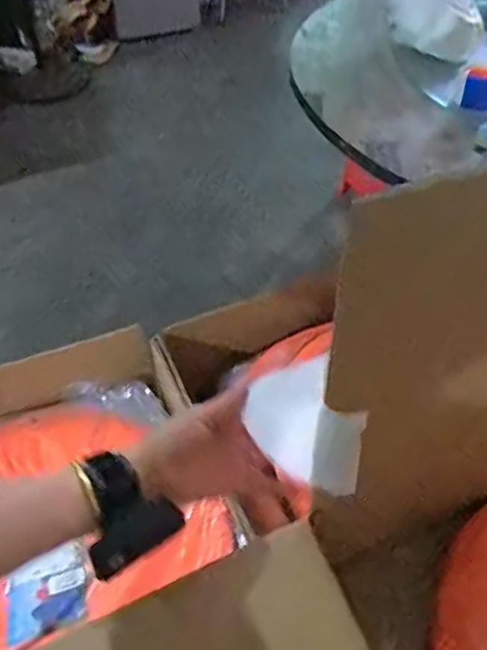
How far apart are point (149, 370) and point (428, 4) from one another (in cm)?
109.1

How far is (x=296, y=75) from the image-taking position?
4.366 ft

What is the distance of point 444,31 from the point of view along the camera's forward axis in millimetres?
1385

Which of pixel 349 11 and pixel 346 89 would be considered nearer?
pixel 346 89

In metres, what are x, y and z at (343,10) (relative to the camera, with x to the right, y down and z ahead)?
(0.296, -0.932, 1.704)

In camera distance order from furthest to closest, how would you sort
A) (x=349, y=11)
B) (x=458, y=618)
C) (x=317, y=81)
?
(x=349, y=11)
(x=317, y=81)
(x=458, y=618)

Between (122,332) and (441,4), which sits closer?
(122,332)

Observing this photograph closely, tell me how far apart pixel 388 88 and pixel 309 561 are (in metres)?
1.241

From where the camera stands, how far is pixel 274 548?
0.467 meters

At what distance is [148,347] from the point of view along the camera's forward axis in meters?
1.170

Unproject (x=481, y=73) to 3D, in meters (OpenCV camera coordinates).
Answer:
(0.501, -0.529, 1.199)

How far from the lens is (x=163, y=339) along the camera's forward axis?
1155 mm

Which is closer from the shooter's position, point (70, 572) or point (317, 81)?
point (70, 572)

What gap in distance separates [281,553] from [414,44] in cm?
133.4

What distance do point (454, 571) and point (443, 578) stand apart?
0.014 metres

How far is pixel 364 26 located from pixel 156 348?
119.2 centimetres

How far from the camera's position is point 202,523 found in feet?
2.915

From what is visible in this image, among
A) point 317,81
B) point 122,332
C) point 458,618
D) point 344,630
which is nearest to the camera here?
point 344,630

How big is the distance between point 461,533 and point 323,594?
0.270 m

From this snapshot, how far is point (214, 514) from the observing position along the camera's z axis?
91.2 cm

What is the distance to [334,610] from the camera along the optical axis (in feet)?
1.449

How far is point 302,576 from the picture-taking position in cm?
45.2

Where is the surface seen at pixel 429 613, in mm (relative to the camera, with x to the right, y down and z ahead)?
(187, 289, 583)
